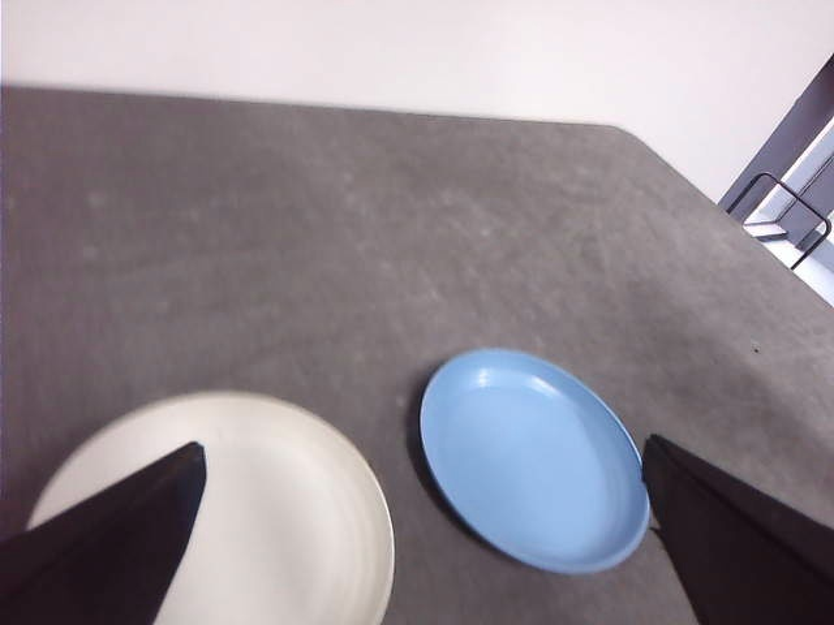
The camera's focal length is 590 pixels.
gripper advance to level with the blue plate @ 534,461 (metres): 0.311
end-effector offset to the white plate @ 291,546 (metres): left 0.088, then down 0.201, then forward 0.198
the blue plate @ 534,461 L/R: right
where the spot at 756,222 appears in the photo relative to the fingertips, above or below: above
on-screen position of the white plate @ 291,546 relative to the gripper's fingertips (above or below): below
